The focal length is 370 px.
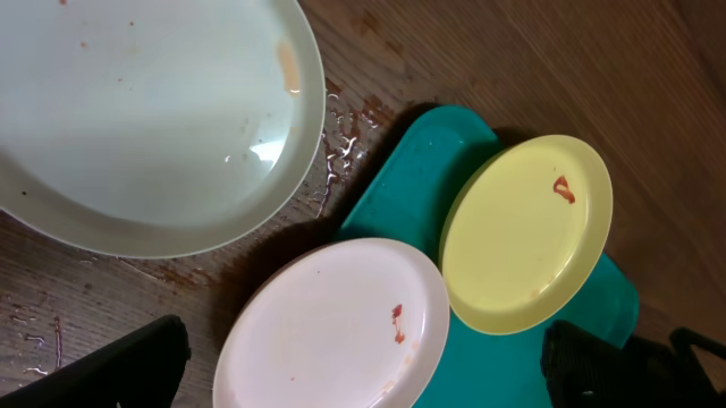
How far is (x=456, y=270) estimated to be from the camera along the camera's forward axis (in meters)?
0.311

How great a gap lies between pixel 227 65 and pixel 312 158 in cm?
7.3

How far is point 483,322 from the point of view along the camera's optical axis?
33.2 cm

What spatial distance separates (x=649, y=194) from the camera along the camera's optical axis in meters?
0.425

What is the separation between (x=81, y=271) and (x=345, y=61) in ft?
0.670

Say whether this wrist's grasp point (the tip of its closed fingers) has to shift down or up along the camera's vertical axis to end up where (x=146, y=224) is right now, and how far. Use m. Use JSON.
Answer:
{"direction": "up", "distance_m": 0.022}

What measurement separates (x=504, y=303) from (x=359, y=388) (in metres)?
0.154

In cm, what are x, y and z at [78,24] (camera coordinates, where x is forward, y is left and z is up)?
(18.4, 14.4, 9.1)

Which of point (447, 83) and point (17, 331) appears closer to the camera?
point (17, 331)

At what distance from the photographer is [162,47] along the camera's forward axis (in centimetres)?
20.0

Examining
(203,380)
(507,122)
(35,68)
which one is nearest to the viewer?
(35,68)

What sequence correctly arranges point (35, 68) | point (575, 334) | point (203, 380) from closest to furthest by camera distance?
point (575, 334)
point (35, 68)
point (203, 380)

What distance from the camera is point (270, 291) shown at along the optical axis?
23.5 centimetres

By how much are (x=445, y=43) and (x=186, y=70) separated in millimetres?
178

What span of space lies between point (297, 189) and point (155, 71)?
0.106 m

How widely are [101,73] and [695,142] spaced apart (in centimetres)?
59.5

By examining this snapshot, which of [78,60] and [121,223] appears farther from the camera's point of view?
[121,223]

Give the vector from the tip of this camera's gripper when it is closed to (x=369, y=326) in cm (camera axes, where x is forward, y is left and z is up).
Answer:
(19.1, -0.5, -6.1)

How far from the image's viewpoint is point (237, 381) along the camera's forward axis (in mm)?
249

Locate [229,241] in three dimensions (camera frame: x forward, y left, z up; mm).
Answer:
(221, 81, -22)

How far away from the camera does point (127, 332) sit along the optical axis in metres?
0.227

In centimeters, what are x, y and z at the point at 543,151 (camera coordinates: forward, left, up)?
(30.2, -14.7, 4.4)

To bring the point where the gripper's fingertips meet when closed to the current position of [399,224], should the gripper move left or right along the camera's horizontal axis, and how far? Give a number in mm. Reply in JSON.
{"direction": "right", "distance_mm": 28}

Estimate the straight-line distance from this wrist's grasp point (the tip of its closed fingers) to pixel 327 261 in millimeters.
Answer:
160

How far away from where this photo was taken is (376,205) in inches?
10.73

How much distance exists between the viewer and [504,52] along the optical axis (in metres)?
0.295
